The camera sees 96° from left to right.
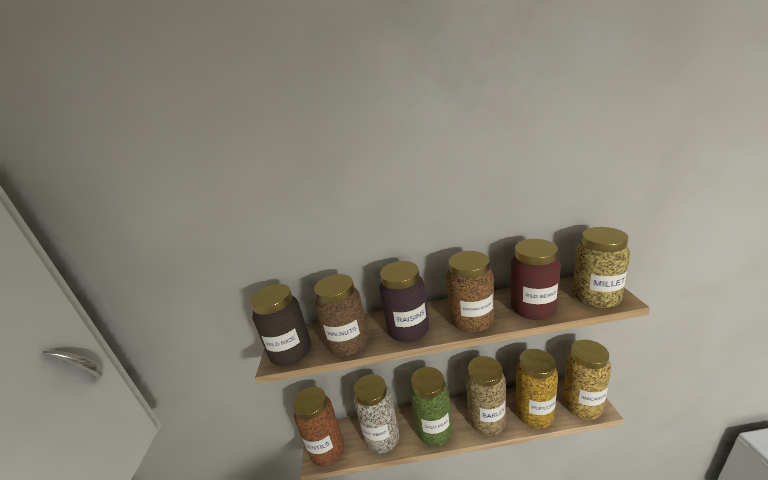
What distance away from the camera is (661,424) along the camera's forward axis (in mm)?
1125

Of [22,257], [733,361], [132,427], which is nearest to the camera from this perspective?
[22,257]

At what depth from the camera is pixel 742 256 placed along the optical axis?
2.798 feet

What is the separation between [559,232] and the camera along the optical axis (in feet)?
2.564

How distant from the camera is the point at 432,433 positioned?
2.759ft

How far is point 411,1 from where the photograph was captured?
0.568 meters

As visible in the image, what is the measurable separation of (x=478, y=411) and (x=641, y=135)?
27.98 inches

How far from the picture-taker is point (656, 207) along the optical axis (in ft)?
2.537

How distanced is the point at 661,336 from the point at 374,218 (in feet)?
2.871

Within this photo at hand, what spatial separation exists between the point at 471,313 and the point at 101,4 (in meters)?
0.819

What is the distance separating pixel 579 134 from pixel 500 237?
0.844 feet

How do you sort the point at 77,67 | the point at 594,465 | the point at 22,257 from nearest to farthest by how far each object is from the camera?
the point at 22,257 → the point at 77,67 → the point at 594,465

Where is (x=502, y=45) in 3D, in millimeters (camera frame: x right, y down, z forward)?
(209, -344, 607)

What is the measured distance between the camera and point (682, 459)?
122.5cm

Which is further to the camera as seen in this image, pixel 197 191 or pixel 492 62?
pixel 197 191

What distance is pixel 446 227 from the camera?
75.3cm

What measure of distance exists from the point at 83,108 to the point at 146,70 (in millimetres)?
135

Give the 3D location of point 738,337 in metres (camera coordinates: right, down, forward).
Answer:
(1.007, 0.277, 0.977)

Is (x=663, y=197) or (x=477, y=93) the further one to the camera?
(x=663, y=197)

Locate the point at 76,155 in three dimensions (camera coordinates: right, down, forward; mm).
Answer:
(-563, -155, 630)

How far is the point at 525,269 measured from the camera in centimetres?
67.9

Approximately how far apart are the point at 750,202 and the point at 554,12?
2.150ft

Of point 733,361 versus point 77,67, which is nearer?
point 77,67
